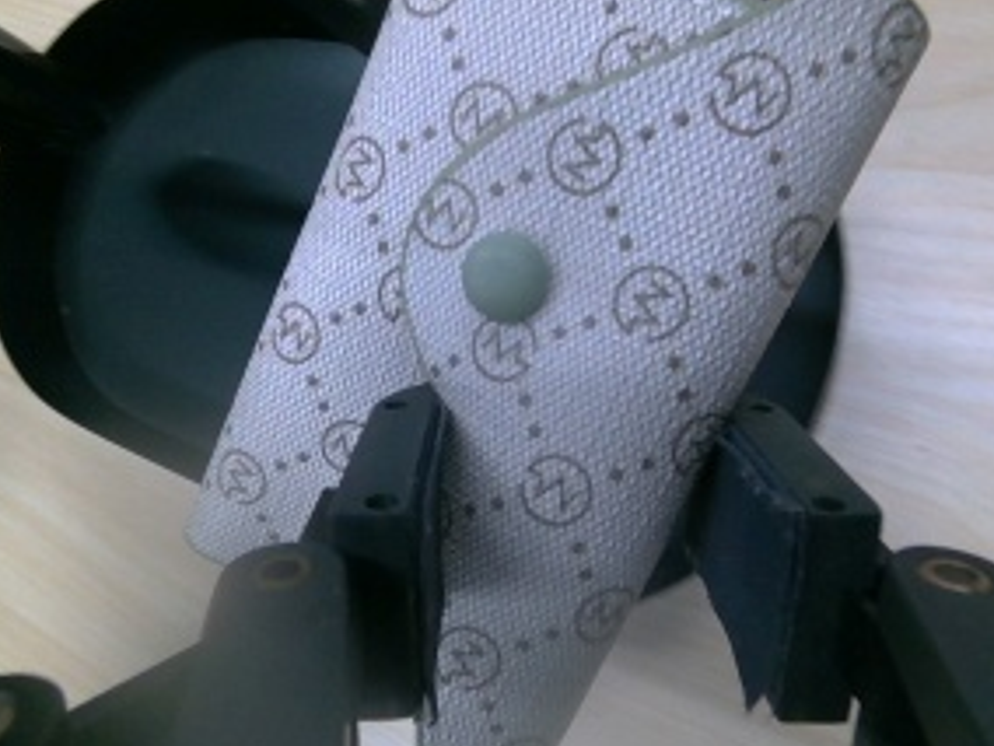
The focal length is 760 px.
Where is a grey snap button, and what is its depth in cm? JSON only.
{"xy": [505, 267], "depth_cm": 8.9}
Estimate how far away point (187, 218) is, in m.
0.276
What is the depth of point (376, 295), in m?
0.106
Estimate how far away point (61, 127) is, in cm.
28.2
